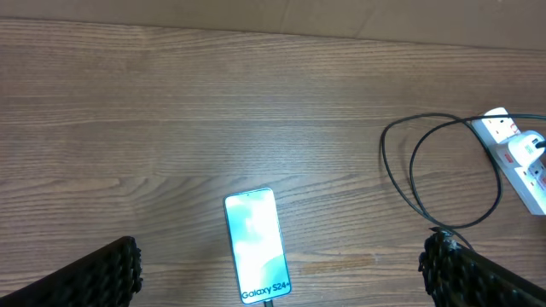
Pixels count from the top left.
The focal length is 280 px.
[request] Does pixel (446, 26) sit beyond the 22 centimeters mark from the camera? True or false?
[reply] True.
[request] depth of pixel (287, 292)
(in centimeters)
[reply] Maybe 40.6 centimeters.
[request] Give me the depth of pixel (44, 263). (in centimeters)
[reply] Roughly 37.1 centimeters from the viewpoint.
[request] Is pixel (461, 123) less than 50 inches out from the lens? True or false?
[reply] True.
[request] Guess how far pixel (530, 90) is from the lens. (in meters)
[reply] Looks like 0.570 meters.
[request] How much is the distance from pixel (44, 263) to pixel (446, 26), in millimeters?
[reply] About 748 millimeters apart.
